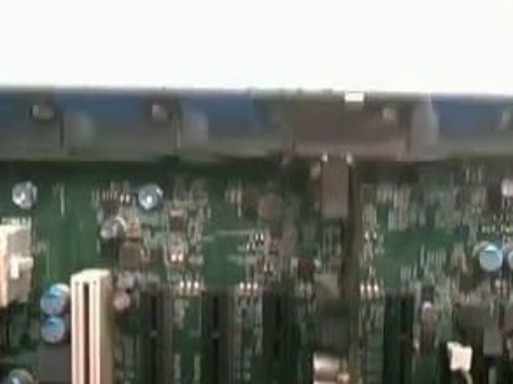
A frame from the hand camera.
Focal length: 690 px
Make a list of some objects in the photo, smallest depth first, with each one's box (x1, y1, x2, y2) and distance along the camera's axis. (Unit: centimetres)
1. blue capacitor: [39, 284, 70, 316]; 22.4 cm
2. blue capacitor: [39, 316, 68, 345]; 22.5 cm
3. blue capacitor: [474, 242, 504, 274]; 22.8 cm

